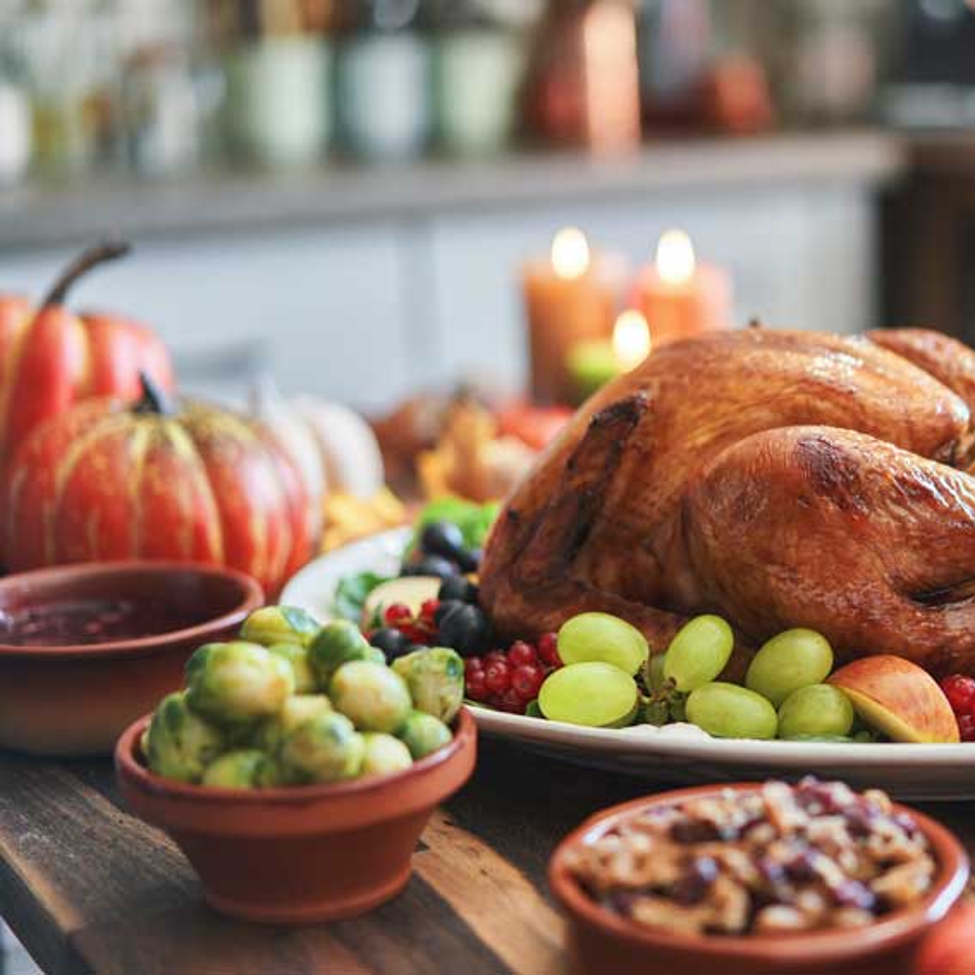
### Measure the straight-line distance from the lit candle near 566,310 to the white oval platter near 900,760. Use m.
0.883 m

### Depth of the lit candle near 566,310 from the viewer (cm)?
190.3 cm

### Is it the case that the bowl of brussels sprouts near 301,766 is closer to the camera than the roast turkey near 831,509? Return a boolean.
true

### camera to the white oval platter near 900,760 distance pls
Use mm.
1070 mm

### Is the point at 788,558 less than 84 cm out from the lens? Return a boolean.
false

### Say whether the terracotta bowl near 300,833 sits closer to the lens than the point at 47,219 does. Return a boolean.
true

